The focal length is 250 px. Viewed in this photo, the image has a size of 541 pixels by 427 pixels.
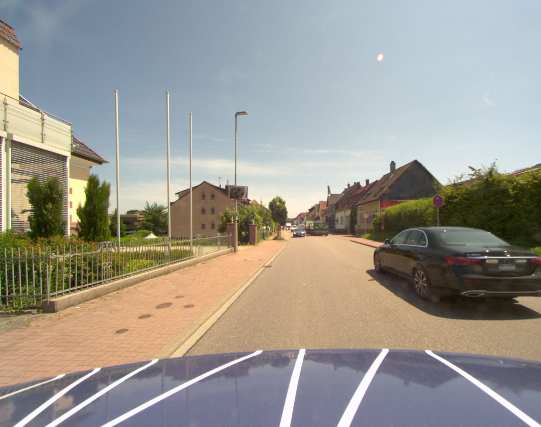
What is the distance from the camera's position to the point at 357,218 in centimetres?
4068

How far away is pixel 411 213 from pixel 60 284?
17979 mm

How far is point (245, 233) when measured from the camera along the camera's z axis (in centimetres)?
2098

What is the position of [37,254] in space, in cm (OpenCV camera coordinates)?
(-487, 90, 592)

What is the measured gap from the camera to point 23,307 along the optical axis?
16.4 ft

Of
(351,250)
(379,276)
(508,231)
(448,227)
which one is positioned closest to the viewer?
(379,276)

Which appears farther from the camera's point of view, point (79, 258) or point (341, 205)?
point (341, 205)

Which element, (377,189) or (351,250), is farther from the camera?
(377,189)

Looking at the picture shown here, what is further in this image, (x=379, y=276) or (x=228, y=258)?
(x=228, y=258)

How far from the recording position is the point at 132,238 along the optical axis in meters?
24.0

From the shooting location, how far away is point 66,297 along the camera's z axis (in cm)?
606

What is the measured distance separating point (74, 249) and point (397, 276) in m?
7.66

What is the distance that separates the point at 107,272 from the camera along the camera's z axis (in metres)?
6.09

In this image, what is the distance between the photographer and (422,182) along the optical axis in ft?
93.0

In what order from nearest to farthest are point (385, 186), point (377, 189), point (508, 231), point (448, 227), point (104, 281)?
point (104, 281) → point (508, 231) → point (448, 227) → point (385, 186) → point (377, 189)

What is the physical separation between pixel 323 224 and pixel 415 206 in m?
21.9

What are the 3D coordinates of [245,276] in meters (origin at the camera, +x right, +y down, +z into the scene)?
(-0.76, 2.12, 8.25)

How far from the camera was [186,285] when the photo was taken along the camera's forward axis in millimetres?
7268

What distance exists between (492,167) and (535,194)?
2018 mm

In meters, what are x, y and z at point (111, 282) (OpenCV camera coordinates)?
(-3.80, 1.70, 6.50)

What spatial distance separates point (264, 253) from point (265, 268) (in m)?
5.28

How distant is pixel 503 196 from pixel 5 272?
16.6m

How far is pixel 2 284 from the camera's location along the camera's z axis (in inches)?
223
